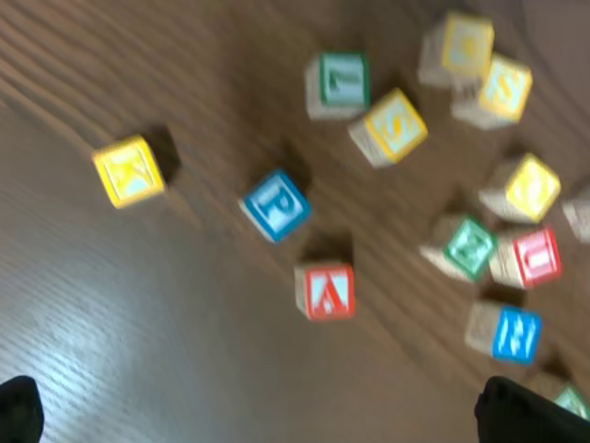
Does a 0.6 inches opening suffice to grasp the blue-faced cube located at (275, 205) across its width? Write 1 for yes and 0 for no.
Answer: 0
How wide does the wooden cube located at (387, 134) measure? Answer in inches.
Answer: 1.5 inches, roughly.
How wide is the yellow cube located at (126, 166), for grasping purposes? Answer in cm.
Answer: The yellow cube located at (126, 166): about 3.1 centimeters.
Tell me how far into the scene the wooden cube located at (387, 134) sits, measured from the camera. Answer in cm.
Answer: The camera is 26.3 centimeters from the wooden cube located at (387, 134).
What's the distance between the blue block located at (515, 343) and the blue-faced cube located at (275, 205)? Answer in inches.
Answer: roughly 7.2 inches
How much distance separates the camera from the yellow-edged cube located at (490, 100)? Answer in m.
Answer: The depth is 0.270 meters.
